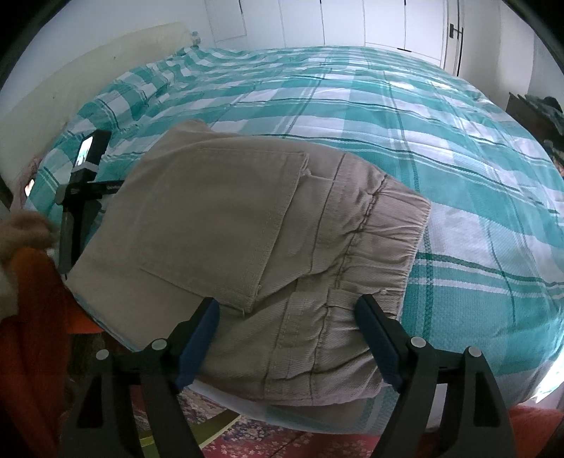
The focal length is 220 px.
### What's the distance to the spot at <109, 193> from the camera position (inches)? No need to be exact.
9 in

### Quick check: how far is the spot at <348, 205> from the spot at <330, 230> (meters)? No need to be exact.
0.02 m

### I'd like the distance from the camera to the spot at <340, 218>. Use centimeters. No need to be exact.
13 cm

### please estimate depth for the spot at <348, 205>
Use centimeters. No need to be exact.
13 cm

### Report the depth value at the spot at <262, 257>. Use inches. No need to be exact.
5 in

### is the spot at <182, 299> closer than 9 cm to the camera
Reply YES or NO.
NO

